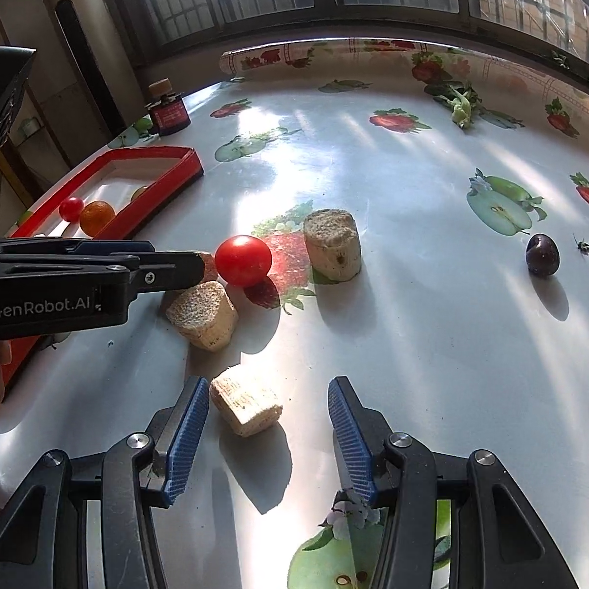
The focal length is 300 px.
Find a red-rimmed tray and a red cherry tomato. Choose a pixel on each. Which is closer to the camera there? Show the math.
Red-rimmed tray: pixel (178, 175), depth ~ 25.4 cm
Red cherry tomato: pixel (243, 258), depth ~ 16.5 cm
Compare the depths: 16.5 < 25.4
Closer to the camera: red cherry tomato
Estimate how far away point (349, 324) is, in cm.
15.3
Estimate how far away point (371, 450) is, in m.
0.074
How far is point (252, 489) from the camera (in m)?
0.115
